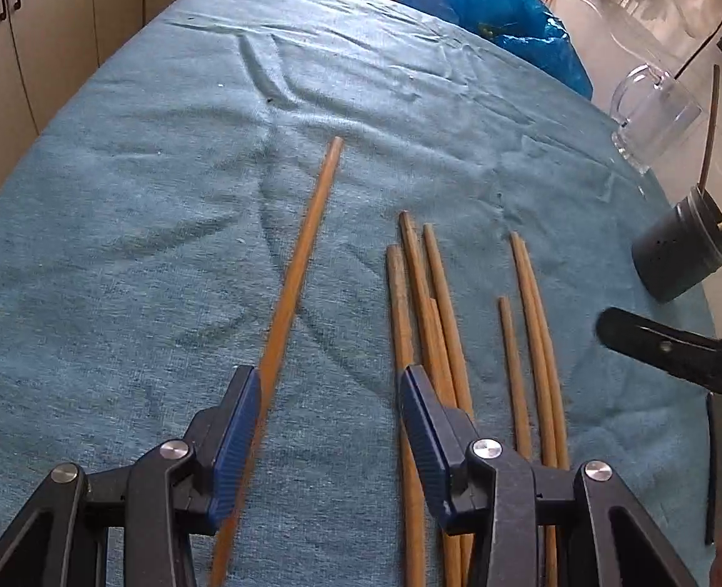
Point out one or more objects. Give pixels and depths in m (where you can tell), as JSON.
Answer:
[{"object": "dark holder cup", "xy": [686, 252]}, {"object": "blue plastic bag", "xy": [486, 2], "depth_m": 0.595}, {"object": "blue cloth", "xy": [148, 184], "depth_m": 0.170}, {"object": "clear glass mug", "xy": [654, 115]}]

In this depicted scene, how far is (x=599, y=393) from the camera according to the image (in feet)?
0.70

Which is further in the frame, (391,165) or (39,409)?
(391,165)

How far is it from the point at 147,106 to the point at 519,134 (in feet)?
1.05

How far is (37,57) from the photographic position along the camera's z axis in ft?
1.96

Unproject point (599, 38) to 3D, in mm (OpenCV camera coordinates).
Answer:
(650, -654, 698)

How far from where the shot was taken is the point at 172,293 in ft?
0.50

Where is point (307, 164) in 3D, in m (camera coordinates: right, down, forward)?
(-0.030, -0.074, 0.212)

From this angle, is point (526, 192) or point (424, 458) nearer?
point (424, 458)

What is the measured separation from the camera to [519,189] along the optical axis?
0.916 feet

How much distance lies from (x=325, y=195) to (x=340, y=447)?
0.428 feet

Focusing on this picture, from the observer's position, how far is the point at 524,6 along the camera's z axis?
1.934 feet

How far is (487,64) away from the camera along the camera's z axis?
39.7 cm

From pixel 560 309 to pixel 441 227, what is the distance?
0.329 ft

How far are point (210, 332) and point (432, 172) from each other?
0.585 feet

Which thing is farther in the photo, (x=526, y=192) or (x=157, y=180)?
(x=526, y=192)

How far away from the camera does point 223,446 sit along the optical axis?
8.0 centimetres

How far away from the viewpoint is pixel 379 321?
0.18m
